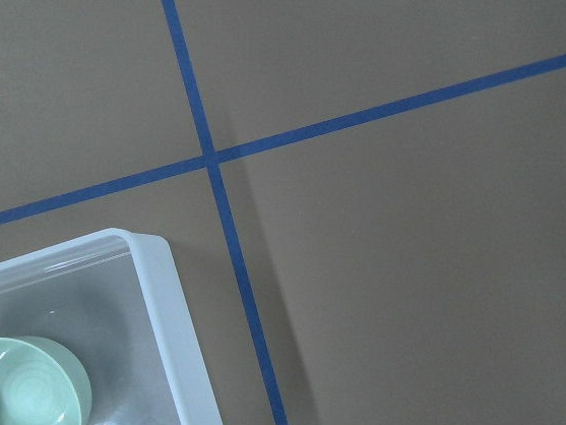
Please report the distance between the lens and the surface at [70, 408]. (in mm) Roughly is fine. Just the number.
380
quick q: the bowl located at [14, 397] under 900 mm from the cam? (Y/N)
Y.
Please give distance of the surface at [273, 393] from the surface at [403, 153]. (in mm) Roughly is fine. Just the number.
224
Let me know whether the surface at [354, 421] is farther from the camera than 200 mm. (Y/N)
Y.
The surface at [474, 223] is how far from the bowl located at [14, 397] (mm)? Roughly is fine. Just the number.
400
